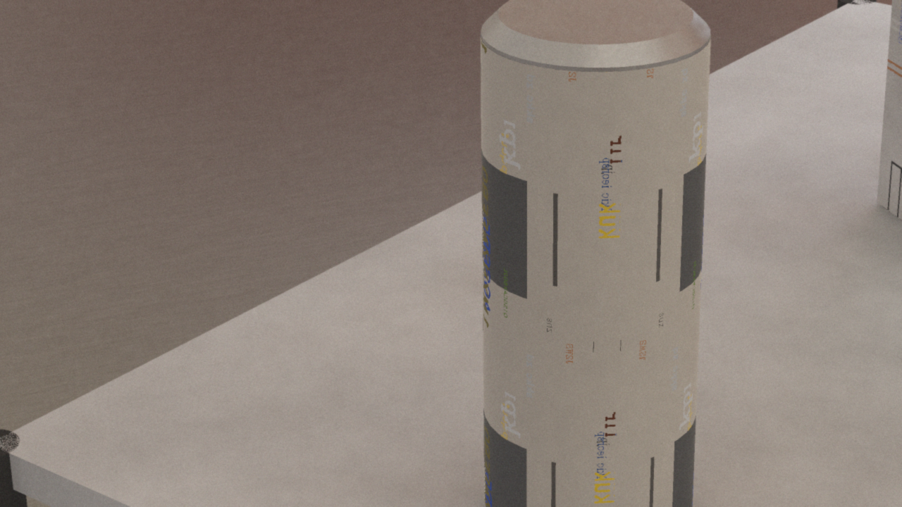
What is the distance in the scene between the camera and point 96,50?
255.6cm

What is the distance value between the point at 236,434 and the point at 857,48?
1.301ft

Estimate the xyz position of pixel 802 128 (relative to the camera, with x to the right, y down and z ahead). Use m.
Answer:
(0.133, -0.047, 0.787)

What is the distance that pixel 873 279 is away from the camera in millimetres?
664

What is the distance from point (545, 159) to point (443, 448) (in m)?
0.125

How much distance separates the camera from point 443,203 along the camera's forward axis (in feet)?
6.886

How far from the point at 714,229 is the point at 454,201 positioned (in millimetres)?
1406

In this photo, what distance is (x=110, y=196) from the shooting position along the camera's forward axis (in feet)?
6.986

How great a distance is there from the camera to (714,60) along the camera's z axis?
8.171 ft

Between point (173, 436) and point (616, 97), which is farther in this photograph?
point (173, 436)

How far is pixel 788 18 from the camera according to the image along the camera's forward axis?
2.633 meters

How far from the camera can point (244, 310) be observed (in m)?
1.879

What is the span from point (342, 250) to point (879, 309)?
1.374 m

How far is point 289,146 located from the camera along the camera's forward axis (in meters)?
2.249

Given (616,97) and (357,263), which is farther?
(357,263)

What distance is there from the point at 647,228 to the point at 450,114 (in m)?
1.863

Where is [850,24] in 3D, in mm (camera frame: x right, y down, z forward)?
(173, -99, 902)

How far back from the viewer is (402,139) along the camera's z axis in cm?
226.6

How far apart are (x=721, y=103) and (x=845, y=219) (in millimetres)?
119

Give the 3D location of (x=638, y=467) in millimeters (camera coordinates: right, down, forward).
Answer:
(45, 51, 503)

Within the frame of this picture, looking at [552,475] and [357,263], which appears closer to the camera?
[552,475]

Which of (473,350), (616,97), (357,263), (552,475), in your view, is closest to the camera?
(616,97)

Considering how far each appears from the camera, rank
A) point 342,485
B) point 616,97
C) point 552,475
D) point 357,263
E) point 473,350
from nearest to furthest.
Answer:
point 616,97, point 552,475, point 342,485, point 473,350, point 357,263
